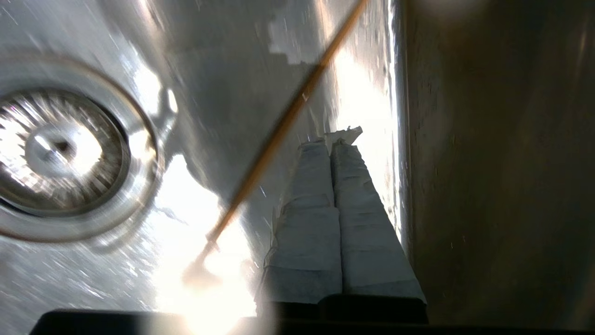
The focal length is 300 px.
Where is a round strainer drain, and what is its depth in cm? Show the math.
Location: (65, 156)
Edges: (64, 91), (64, 214)
Apparent size = 214 - 91 = 123 px
Physical size ≈ 8.2 cm
Distance = focal length * physical size / apparent size = 300 * 8.2 / 123 = 20.0 cm
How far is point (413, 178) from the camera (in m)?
0.245
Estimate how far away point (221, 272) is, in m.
0.235
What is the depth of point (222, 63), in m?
0.203
